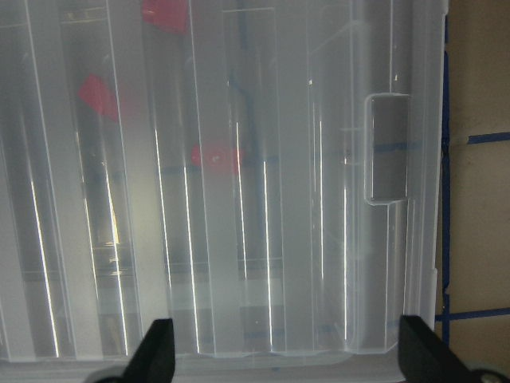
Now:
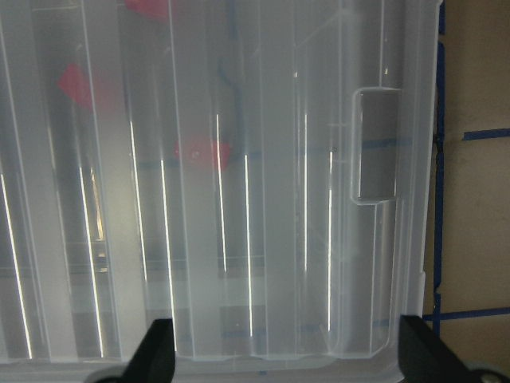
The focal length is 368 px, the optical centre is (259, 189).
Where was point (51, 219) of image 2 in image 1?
[78, 222]
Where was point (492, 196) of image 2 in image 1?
[497, 198]
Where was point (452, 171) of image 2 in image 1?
[458, 174]
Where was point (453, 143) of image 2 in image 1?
[459, 146]
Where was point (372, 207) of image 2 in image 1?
[385, 207]
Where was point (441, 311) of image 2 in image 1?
[451, 311]
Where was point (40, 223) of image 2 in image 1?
[68, 226]
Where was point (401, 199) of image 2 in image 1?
[412, 199]
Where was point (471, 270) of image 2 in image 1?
[478, 271]
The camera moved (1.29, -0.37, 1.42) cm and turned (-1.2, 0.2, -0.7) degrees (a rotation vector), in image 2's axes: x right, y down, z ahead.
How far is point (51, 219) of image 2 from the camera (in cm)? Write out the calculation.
In image 1: (78, 222)
Lens distortion: small
Corrected for the turn = (78, 222) rotated by (1.2, -0.2, 0.7) degrees = (76, 212)
Shift in x = 76 - 51 = 25 px
Pixels from centre = 76 - 259 = -183 px
Depth = (focal length * move right - pixels from centre * move ahead) / shift = (368 * 1.29 - (-183) * 1.42) / 25 = (474.72 - (-259.86)) / 25 = 734.58 / 25 = 29.4 cm
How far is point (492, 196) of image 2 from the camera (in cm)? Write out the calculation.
In image 1: (497, 198)
Lens distortion: small
Corrected for the turn = (497, 198) rotated by (1.2, -0.2, 0.7) degrees = (495, 193)
Shift in x = 495 - 492 = 3 px, too small to triangulate
Depth ≈ 46.6 cm
